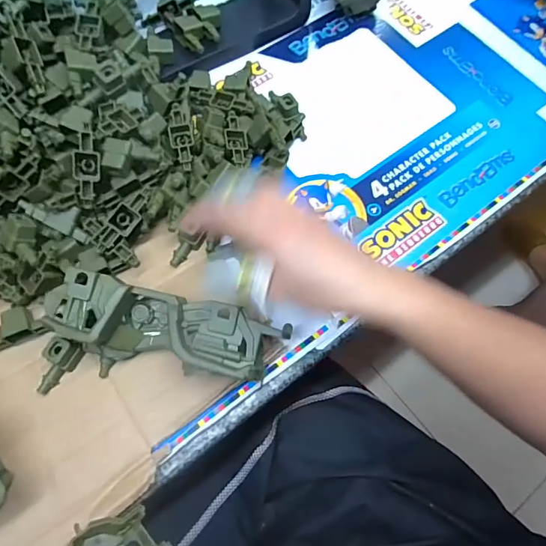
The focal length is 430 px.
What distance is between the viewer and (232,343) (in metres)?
0.320

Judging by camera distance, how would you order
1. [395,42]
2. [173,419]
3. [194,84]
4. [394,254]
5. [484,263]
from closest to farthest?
[173,419] < [394,254] < [194,84] < [395,42] < [484,263]

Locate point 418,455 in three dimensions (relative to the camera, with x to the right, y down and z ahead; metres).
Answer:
(0.159, 0.201, 0.452)

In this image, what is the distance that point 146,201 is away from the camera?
36.5cm

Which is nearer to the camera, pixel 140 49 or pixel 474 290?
pixel 140 49

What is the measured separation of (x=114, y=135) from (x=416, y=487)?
1.405 feet

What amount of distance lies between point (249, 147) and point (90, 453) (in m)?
0.297

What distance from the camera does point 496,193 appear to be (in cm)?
42.3

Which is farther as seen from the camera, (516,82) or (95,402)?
(516,82)

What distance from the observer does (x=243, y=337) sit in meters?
0.321

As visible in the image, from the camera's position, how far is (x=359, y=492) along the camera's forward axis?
1.335 ft

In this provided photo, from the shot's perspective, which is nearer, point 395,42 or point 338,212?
point 338,212

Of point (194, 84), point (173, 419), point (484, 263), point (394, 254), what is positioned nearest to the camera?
point (173, 419)

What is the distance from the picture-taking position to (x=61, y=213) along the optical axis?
1.185 feet

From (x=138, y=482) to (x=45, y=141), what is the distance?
28.4 centimetres

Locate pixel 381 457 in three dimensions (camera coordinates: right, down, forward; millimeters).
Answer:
(111, 190, 423)

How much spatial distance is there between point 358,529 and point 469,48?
1.747ft

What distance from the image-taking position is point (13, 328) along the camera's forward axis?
1.119ft

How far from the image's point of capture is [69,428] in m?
0.332

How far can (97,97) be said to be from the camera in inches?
15.12

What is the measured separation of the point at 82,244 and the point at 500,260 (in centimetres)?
117.9

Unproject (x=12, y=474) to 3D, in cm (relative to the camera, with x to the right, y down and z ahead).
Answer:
(-19.5, 15.2, 31.4)

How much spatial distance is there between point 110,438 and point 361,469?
24.1cm
